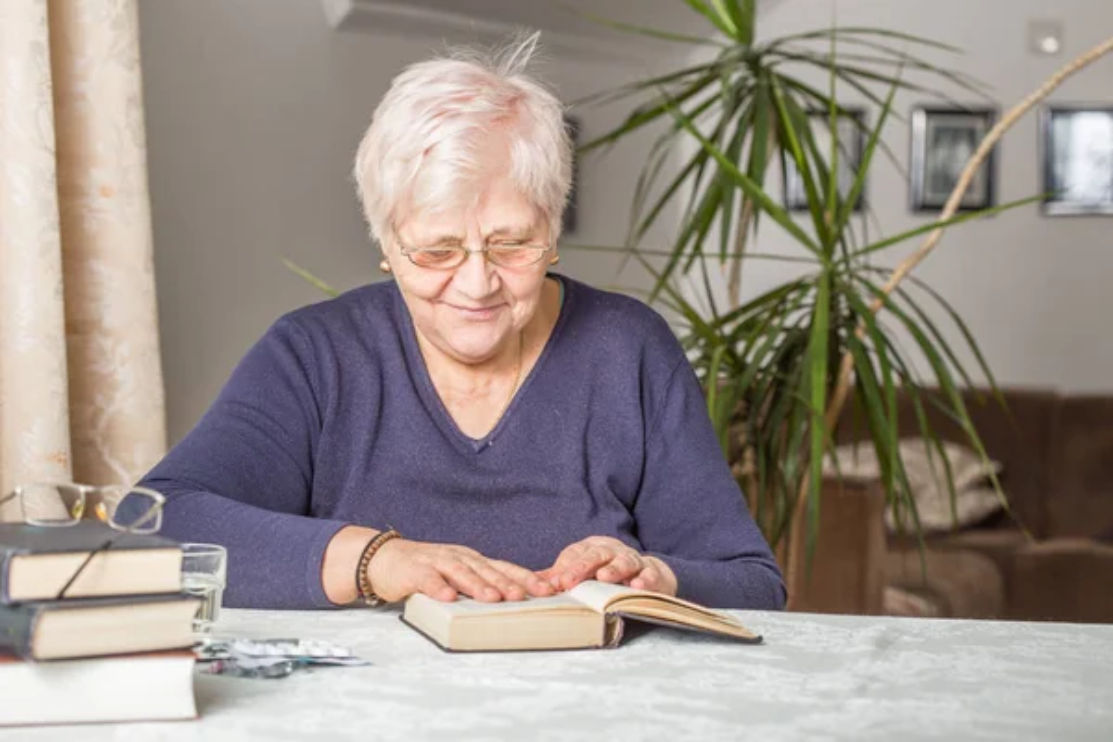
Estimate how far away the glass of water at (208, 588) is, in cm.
138.6
